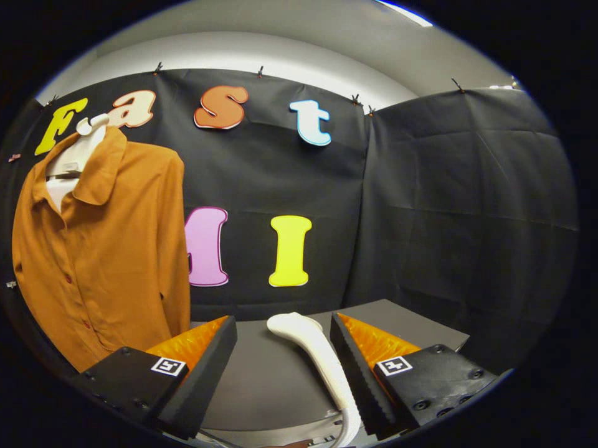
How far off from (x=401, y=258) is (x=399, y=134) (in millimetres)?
662

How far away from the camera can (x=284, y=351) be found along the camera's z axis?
0.282 meters

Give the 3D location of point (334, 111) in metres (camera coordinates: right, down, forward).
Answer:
(0.187, -0.648, 0.861)

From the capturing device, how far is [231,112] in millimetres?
647

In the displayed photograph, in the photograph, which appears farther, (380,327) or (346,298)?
(346,298)

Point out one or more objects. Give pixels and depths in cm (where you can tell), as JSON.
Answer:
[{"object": "pale ceiling", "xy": [290, 17]}, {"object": "white hanger form", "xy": [73, 155]}, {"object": "raised dark grey block", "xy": [400, 320], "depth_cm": 37.5}, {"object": "rust-orange collared button-front shirt", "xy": [101, 249]}]

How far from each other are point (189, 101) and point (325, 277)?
103.5 cm

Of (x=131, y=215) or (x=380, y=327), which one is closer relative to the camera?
(x=131, y=215)

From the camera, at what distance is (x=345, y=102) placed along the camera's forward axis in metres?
0.896

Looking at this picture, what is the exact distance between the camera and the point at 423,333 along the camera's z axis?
306 mm

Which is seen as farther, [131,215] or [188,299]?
[188,299]

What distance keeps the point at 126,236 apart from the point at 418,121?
1102 millimetres

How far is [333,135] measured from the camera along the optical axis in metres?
0.852

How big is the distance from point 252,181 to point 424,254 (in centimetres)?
73.6

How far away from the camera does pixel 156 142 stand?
53.1 cm

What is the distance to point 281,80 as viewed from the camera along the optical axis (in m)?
0.728

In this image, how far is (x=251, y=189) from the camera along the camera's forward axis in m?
0.713

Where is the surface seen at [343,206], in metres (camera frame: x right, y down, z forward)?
(0.202, -0.090, 0.907)
